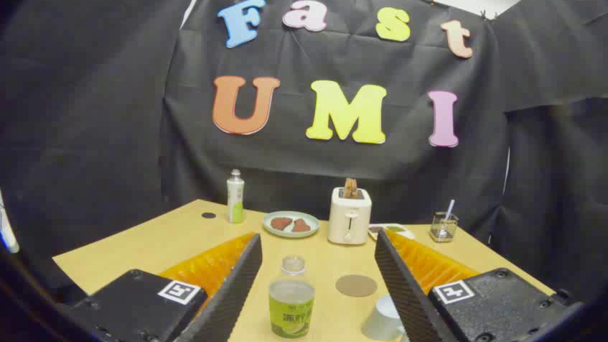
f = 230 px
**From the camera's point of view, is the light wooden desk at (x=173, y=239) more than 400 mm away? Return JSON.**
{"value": true}

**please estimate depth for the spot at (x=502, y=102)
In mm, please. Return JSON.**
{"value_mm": 851}

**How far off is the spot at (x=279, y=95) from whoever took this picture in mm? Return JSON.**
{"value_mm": 975}

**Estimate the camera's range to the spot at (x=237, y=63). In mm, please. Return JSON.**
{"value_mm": 968}

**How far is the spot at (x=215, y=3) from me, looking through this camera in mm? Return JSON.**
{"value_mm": 921}

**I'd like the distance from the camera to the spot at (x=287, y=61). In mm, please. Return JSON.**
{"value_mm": 964}

